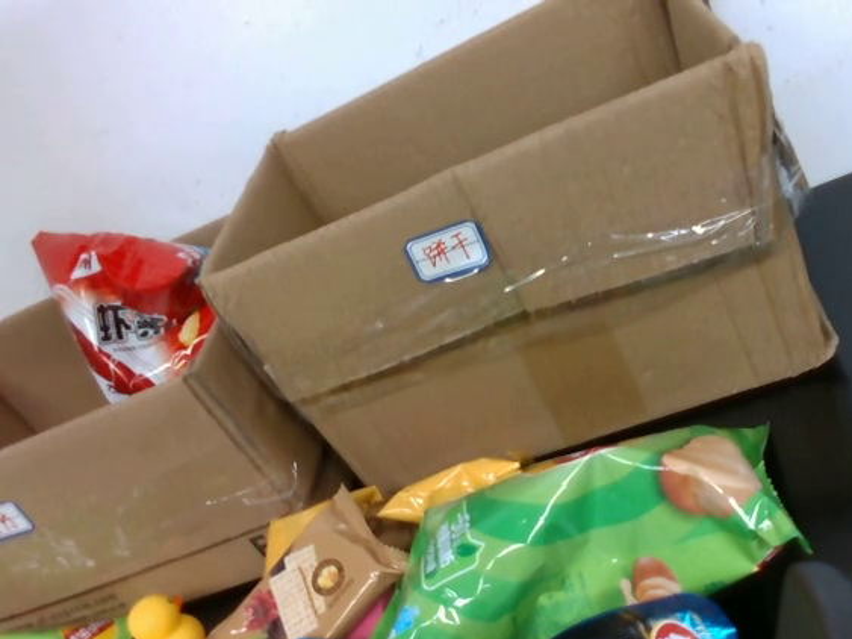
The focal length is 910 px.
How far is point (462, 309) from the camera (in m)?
0.467
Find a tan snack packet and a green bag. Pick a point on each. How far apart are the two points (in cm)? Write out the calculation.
Tan snack packet: pixel (335, 571), depth ≈ 45.2 cm
Green bag: pixel (646, 518), depth ≈ 37.2 cm
Offset in the image plane ≈ 14.4 cm
Depth offset = 45.2 - 37.2 = 8.0 cm
Straight-line distance = √(offset in the image plane² + depth offset²) = √(14.4² + 8.0²) = 16.5 cm
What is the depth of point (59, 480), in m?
0.508
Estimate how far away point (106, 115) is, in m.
0.616
